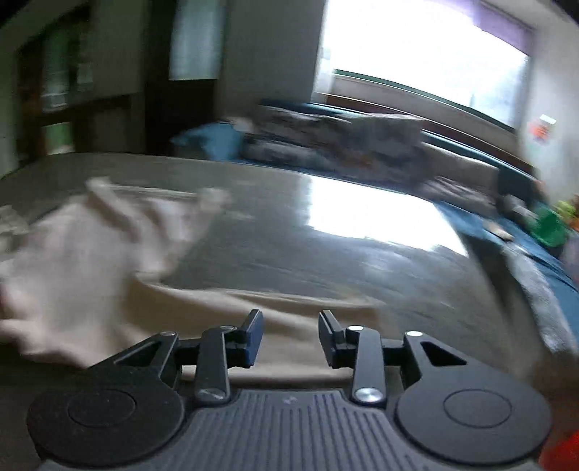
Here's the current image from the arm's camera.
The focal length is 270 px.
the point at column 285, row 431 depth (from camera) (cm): 5
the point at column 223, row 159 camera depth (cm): 140
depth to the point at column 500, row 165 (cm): 144
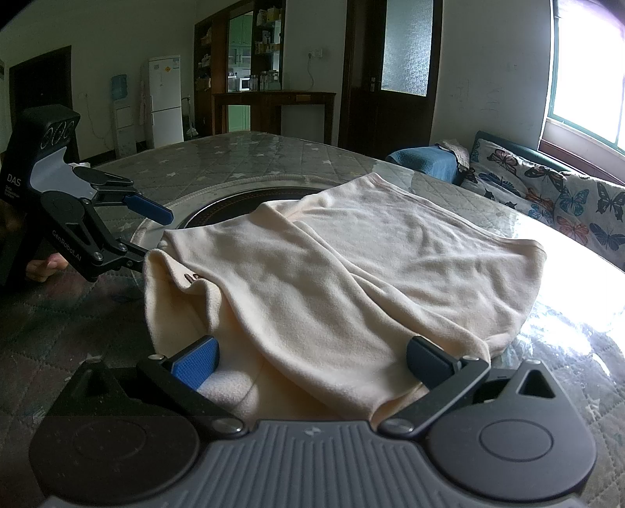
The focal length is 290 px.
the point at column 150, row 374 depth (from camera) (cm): 7
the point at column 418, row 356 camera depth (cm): 13
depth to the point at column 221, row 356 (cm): 14
